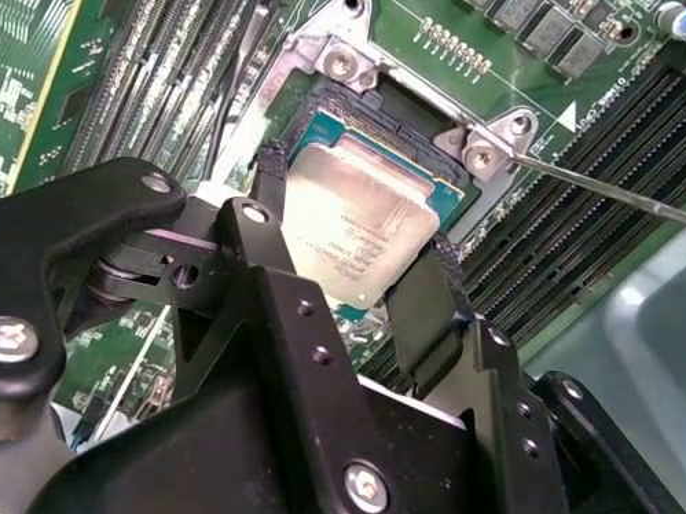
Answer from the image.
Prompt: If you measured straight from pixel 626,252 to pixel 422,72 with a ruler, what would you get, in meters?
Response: Straight line: 0.08 m.

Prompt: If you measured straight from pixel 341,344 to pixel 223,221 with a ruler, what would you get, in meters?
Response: Straight line: 0.04 m.

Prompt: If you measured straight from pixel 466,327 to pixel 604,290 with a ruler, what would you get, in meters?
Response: Straight line: 0.08 m.

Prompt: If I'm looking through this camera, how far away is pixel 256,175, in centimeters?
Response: Pixel 256,175 sits about 13 cm away.

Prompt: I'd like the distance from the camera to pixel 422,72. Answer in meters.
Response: The depth is 0.15 m.

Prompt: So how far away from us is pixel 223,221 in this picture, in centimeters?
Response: That's 11 cm.

